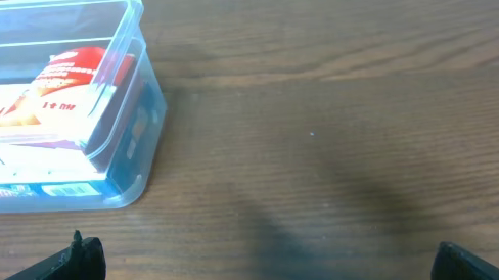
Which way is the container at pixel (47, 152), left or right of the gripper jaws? Left
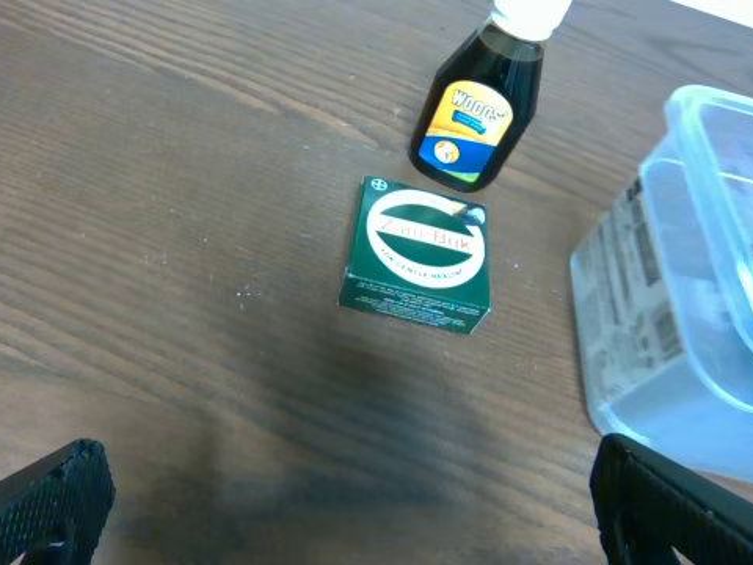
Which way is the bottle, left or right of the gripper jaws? Right
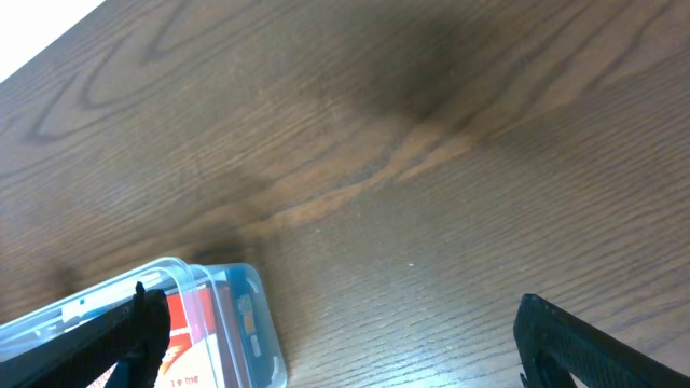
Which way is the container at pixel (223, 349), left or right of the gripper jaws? Left
